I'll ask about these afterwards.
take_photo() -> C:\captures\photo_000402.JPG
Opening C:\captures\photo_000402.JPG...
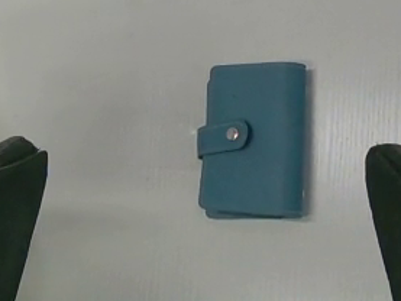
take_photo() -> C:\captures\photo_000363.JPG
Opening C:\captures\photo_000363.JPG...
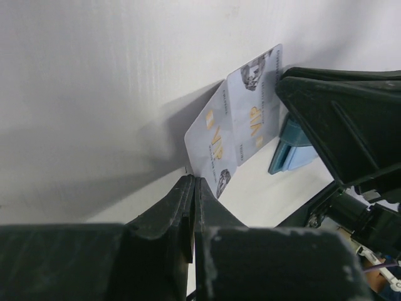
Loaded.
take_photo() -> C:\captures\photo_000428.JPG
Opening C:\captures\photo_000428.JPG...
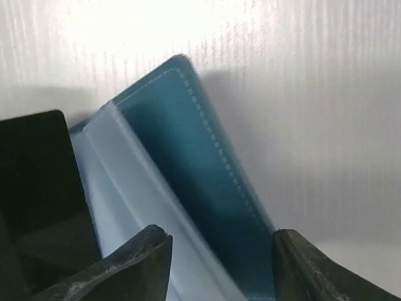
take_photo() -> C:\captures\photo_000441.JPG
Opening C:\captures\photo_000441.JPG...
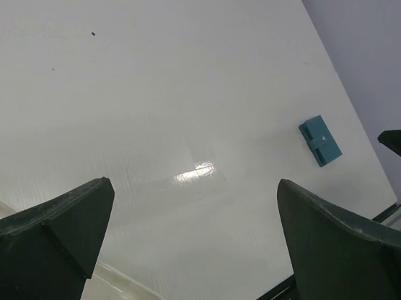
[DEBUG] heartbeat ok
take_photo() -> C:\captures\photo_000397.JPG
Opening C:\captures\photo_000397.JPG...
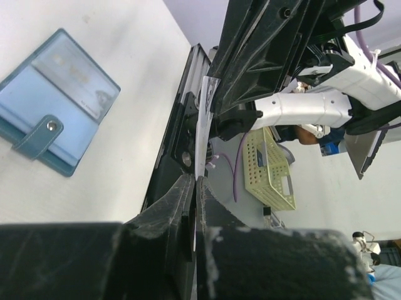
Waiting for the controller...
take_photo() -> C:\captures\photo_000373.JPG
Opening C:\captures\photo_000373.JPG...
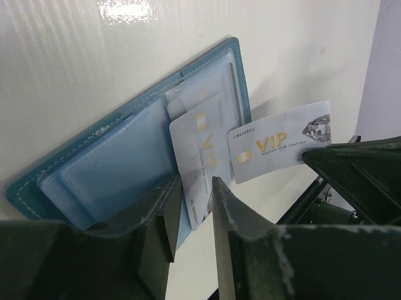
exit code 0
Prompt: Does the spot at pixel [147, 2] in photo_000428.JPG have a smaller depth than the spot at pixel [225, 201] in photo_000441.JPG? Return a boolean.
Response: True

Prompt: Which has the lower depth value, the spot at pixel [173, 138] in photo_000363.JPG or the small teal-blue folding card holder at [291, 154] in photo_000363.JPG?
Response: The spot at pixel [173, 138] in photo_000363.JPG.

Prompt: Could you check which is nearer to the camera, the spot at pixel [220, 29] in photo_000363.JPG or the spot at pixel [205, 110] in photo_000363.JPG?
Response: The spot at pixel [220, 29] in photo_000363.JPG.

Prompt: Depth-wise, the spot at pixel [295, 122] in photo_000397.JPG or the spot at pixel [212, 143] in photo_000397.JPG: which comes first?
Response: The spot at pixel [295, 122] in photo_000397.JPG.

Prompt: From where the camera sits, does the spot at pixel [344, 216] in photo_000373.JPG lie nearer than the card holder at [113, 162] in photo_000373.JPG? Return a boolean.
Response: False

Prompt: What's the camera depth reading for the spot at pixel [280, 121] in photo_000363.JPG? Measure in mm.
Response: 220 millimeters.

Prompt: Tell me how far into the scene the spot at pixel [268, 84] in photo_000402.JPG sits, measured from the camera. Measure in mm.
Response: 394 millimeters.

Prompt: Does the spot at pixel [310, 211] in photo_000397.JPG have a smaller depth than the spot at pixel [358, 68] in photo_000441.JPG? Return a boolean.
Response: False

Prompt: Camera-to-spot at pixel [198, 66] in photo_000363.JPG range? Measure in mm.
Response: 132 millimeters.

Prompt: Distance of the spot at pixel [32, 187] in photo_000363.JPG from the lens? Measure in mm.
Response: 106 millimeters.

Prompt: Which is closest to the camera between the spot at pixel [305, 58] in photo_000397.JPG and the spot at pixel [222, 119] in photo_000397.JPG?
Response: The spot at pixel [305, 58] in photo_000397.JPG.

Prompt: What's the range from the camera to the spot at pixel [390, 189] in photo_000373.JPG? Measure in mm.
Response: 187 millimeters.

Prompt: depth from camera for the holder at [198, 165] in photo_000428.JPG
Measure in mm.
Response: 161 millimeters.

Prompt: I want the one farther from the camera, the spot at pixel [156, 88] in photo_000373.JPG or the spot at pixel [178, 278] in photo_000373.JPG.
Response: The spot at pixel [178, 278] in photo_000373.JPG.

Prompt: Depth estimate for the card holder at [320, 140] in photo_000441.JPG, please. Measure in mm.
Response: 612 millimeters.

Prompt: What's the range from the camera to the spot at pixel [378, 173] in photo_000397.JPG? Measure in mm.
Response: 2021 millimeters.

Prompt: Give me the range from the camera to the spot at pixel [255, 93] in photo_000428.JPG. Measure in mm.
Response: 186 millimeters.

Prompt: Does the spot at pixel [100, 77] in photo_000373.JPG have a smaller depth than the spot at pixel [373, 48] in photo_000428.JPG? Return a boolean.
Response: True

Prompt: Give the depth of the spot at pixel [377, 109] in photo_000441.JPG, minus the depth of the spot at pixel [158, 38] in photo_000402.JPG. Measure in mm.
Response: 329 millimeters.

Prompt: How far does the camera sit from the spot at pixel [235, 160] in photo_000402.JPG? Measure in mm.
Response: 398 millimeters.

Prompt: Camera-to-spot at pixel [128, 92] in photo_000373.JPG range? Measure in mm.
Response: 127 millimeters.

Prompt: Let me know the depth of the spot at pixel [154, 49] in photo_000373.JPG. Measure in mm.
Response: 132 millimeters.

